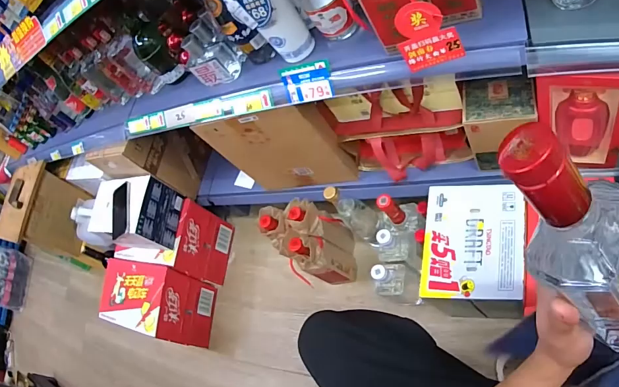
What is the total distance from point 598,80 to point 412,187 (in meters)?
0.449

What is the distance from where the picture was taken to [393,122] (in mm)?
780

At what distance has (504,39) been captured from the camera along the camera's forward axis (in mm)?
505

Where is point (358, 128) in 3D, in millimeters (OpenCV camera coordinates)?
(99, -133, 823)

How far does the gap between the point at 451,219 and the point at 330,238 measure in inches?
14.10

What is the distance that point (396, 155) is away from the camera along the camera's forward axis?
853 mm

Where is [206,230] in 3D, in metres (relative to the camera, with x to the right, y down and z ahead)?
(-0.312, 0.110, 1.195)

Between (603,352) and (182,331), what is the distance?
108.0 cm

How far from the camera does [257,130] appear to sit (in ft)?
2.633

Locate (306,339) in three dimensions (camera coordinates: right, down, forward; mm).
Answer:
(-13, 228, 614)

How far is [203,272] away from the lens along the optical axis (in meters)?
1.185

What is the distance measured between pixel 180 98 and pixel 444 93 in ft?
1.780

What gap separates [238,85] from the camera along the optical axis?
2.479 ft

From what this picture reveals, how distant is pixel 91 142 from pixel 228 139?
0.519 meters

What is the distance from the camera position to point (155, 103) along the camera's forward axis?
0.887m

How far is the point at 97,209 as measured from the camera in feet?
3.628

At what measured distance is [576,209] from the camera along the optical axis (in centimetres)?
16.9
